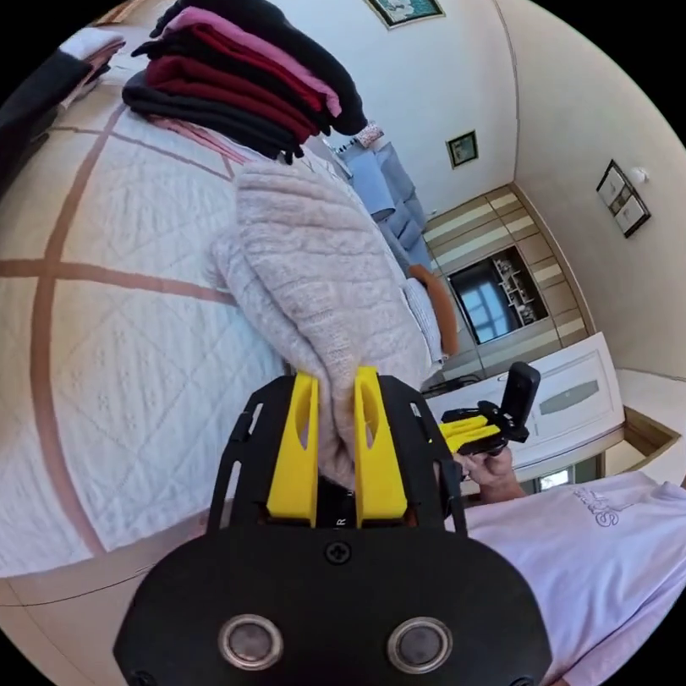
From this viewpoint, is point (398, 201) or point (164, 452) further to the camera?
point (398, 201)

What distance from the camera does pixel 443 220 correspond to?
3.819 m

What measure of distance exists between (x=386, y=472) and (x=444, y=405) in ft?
8.090

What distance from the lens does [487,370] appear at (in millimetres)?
3431

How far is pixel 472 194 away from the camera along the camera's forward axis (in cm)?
334.4

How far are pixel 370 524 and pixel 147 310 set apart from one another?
0.165 m

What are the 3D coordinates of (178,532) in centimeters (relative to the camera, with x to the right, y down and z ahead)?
(-9.3, 10.4, 8.4)

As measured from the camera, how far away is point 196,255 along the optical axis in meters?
0.168

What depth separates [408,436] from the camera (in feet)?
0.267

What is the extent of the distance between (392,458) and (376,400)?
0.029m

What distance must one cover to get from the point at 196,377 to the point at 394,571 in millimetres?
150

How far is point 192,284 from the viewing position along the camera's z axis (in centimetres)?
15.6

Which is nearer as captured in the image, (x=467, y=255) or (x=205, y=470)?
(x=205, y=470)

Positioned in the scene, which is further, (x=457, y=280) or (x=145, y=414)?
(x=457, y=280)

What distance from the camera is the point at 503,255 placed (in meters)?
3.387

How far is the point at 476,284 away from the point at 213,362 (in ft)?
14.209

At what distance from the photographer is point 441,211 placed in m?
3.708

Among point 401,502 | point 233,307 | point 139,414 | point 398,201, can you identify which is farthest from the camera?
point 398,201

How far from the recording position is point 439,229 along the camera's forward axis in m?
3.864

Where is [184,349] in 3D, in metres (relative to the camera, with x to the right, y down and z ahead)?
(-0.104, 0.002, 0.135)

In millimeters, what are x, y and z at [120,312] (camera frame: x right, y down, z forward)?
(-131, -23, 102)

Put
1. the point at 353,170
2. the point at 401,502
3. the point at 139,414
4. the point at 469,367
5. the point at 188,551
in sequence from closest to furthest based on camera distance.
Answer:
1. the point at 188,551
2. the point at 401,502
3. the point at 139,414
4. the point at 353,170
5. the point at 469,367

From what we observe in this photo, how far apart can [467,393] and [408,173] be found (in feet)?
9.433
